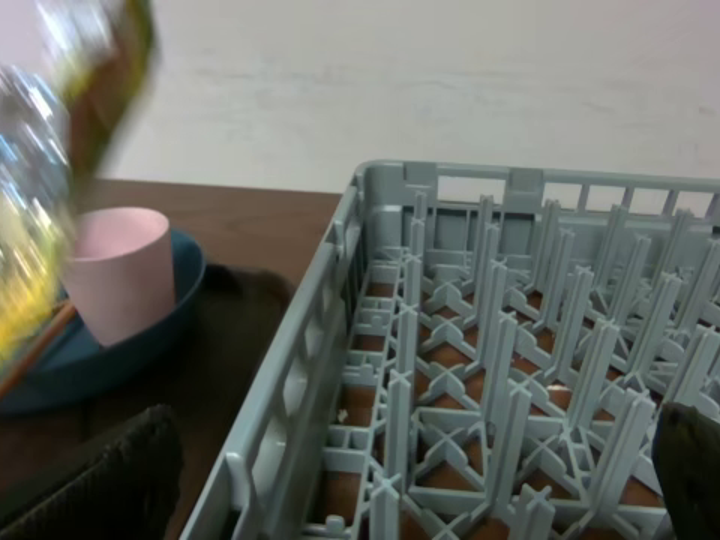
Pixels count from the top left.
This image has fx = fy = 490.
the pink cup @ column 119, row 272 ahead of fingertips along the gripper's axis - 19.6 cm
the pink cup @ column 119, row 272 left/right from fingers - Left: 17.8 cm
